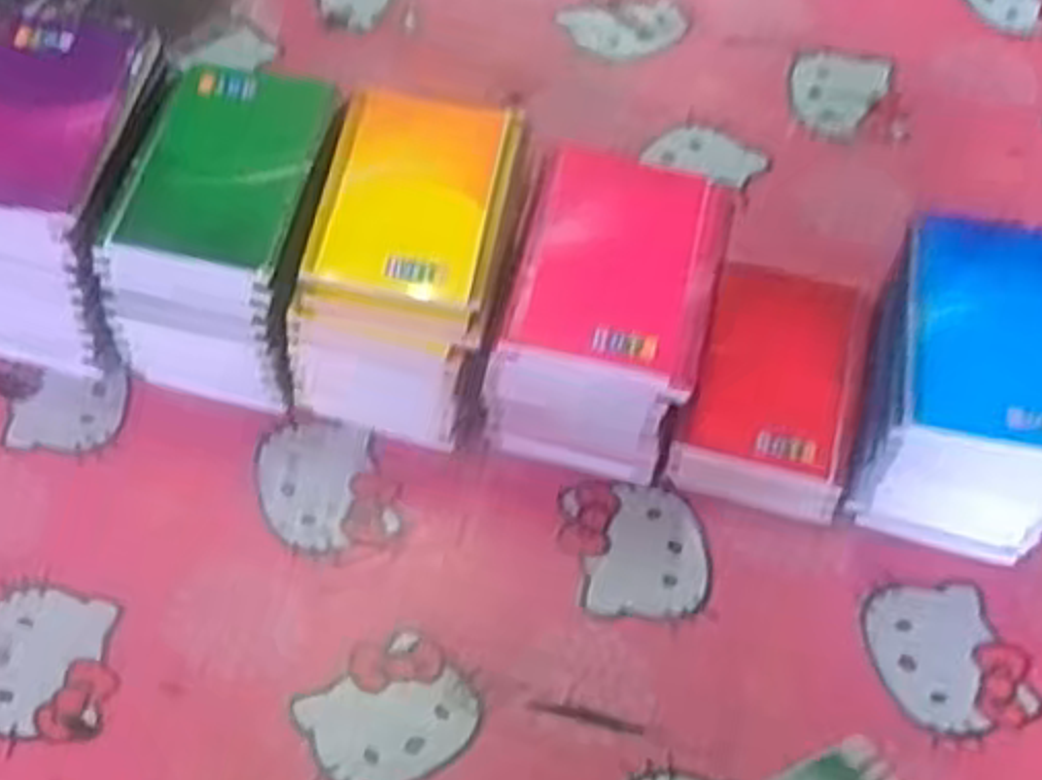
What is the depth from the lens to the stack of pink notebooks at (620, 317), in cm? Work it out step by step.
Edges: (641, 161), (565, 468)
True span parallel to the image plane ≈ 16.2 cm
Span in pixels = √((641 - 565)² + (468 - 161)²) = 316 px
Focal length ≈ 1250 px
Distance from the camera = focal length × true span / span in pixels = 1250 × 16.2 / 316 = 64.1 cm
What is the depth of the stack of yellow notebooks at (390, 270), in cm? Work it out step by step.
Edges: (447, 99), (356, 427)
True span parallel to the image plane ≈ 17.8 cm
Span in pixels = √((447 - 356)² + (427 - 99)²) = 340 px
Distance from the camera = focal length × true span / span in pixels = 1250 × 17.8 / 340 = 65.4 cm
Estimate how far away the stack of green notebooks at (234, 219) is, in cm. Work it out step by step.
Edges: (237, 69), (179, 393)
True span parallel to the image plane ≈ 17.4 cm
Span in pixels = √((237 - 179)² + (393 - 69)²) = 329 px
Distance from the camera = focal length × true span / span in pixels = 1250 × 17.4 / 329 = 66.1 cm
